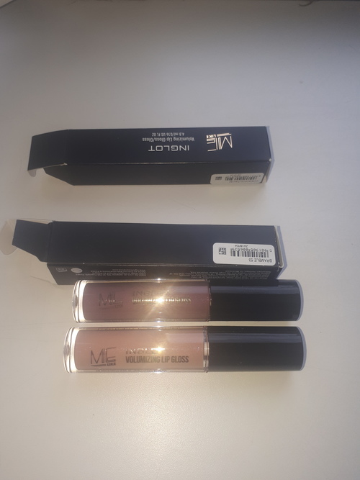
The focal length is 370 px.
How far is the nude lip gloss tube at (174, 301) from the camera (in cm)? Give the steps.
Endpoints: (73, 301), (302, 301)
Real size ≈ 10.3 cm
Size in pixels = 302 − 73 = 229 px
Distance from the camera = focal length × real size ÷ size in pixels = 370 × 10.3 ÷ 229 = 16.6 cm
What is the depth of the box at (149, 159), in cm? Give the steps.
Endpoints: (29, 157), (271, 154)
Real size ≈ 12.7 cm
Size in pixels = √((271 − 29)² + (157 − 154)²) = 242 px
Distance from the camera = focal length × real size ÷ size in pixels = 370 × 12.7 ÷ 242 = 19.4 cm
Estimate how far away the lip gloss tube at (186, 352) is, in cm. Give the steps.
Endpoints: (64, 351), (306, 348)
Real size ≈ 10.3 cm
Size in pixels = √((306 − 64)² + (351 − 348)²) = 242 px
Distance from the camera = focal length × real size ÷ size in pixels = 370 × 10.3 ÷ 242 = 15.7 cm
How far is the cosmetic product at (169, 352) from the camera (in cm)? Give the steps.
Endpoints: (63, 349), (306, 350)
Real size ≈ 10.3 cm
Size in pixels = √((306 − 63)² + (350 − 349)²) = 243 px
Distance from the camera = focal length × real size ÷ size in pixels = 370 × 10.3 ÷ 243 = 15.7 cm
